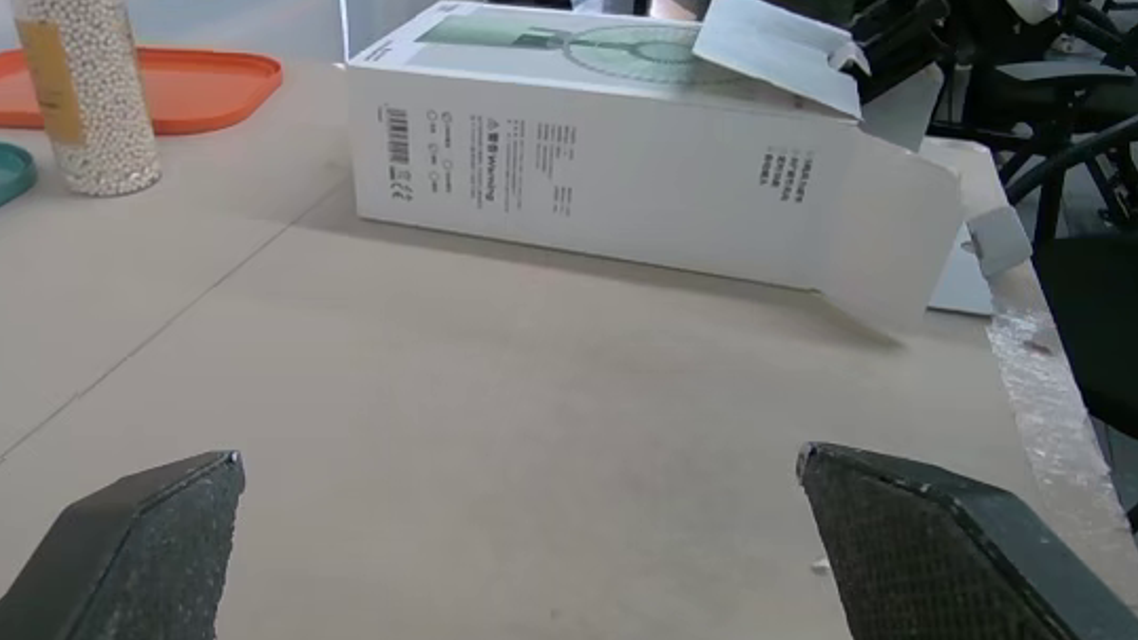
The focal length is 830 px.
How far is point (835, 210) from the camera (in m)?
0.371
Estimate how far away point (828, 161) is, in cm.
36.2
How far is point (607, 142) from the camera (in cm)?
38.7
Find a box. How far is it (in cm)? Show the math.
Position in the image: (537, 127)
Opposite edges: (352, 62), (957, 191)
Size in the image = sqrt((957 - 352)**2 + (191 - 62)**2) = 619 px
True size ~ 27.6 cm
Distance from the camera = focal length * true size / size in the image = 830 * 27.6 / 619 = 37.0 cm
